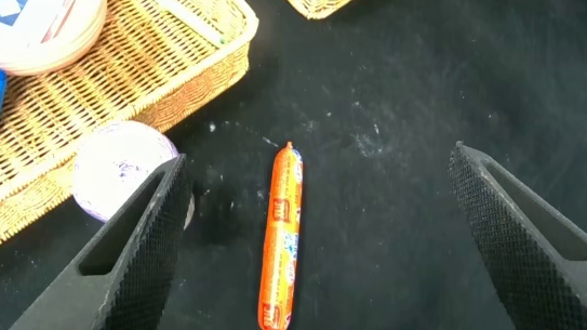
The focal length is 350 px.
(1) depth from camera for the surface at <505, 55>
[inches] Return JSON.
Solution: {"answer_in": 18.5}
(2) In terms of depth, which comes first from the camera: the surface at <400, 149> or the surface at <229, 5>? Return JSON.
Solution: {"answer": "surface at <229, 5>"}
(3) Give the depth of the surface at <238, 38> relative to the camera. [inches] Return JSON.
Solution: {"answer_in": 12.1}
